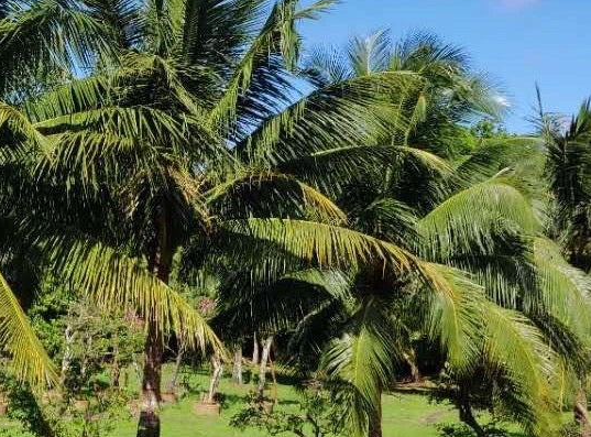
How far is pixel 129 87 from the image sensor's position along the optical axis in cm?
950

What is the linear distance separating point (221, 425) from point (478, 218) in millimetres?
11010

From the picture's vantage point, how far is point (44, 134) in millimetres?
8201

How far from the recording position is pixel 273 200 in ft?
33.3

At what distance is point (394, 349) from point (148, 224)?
11.7 ft

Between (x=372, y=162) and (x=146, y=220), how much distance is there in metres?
2.68

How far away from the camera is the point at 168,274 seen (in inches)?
396

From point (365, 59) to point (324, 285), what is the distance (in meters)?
3.07

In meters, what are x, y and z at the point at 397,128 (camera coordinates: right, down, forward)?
(1.26, -1.13, 11.80)

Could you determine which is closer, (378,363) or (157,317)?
(157,317)

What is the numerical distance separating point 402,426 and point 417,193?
40.7 ft

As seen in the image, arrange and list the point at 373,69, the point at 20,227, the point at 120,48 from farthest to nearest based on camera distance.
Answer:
the point at 373,69 > the point at 120,48 > the point at 20,227

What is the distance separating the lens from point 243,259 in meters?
9.95

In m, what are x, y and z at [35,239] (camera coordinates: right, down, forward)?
(-2.29, 0.19, 8.03)

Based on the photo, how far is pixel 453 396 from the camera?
1397 cm

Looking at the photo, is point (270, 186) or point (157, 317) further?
point (270, 186)

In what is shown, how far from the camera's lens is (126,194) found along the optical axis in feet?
29.8

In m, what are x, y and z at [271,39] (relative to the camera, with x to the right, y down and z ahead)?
(-0.25, -1.84, 9.51)

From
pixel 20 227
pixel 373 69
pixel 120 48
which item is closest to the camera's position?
pixel 20 227

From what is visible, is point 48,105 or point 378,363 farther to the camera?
point 378,363

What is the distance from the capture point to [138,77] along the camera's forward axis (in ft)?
31.1

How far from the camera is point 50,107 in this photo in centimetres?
918

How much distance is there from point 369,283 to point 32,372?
636 centimetres
